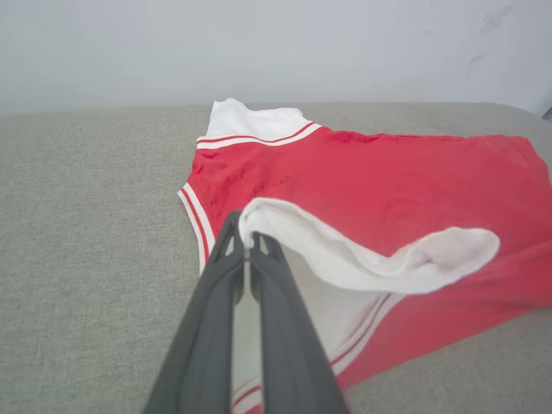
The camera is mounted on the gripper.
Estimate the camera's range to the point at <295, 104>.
About 43.7 cm.
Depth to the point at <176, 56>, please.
The point at <176, 56> sits about 49.2 cm away.
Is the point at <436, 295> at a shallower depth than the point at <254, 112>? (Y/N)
Y
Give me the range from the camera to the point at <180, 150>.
Its depth is about 31.1 cm.
